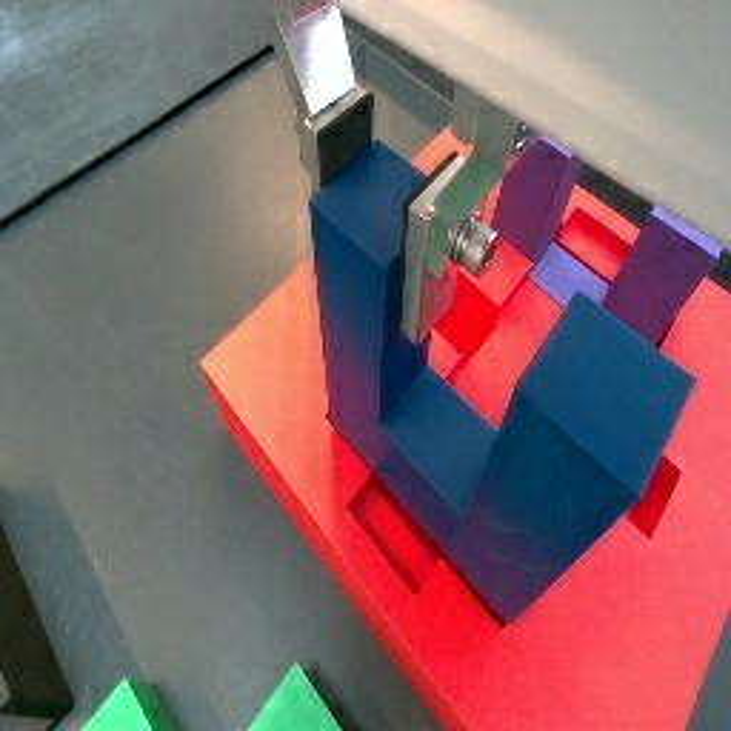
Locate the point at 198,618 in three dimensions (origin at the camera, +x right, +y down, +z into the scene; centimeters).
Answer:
(-8.2, 9.8, 22.8)

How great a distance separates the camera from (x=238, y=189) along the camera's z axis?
355mm

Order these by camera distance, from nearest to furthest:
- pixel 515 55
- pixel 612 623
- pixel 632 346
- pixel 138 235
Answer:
pixel 515 55, pixel 632 346, pixel 612 623, pixel 138 235

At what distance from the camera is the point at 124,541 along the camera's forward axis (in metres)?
0.24

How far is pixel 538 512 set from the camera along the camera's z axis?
0.404 feet

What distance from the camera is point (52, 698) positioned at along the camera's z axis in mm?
199

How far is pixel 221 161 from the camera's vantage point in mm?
369

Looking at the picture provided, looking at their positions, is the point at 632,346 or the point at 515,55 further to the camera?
the point at 632,346

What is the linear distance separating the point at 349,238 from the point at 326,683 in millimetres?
170

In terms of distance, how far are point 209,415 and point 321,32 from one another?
19.6cm

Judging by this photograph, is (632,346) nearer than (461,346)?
Yes

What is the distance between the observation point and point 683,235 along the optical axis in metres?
0.19

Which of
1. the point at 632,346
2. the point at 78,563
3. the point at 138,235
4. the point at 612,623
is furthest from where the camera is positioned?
the point at 138,235

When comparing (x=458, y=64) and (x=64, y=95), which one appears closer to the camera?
(x=458, y=64)

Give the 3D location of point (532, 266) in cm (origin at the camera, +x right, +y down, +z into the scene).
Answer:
(10.1, -4.3, 25.7)

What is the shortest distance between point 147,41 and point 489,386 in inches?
14.17

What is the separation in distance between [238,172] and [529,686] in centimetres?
33.0

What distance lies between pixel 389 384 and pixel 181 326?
19.1 cm

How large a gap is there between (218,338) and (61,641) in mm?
151

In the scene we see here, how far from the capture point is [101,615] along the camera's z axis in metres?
0.23

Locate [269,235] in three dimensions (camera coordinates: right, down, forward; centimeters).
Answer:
(-6.6, -7.3, 33.5)

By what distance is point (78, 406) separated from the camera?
0.907 ft

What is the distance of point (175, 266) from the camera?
0.32m
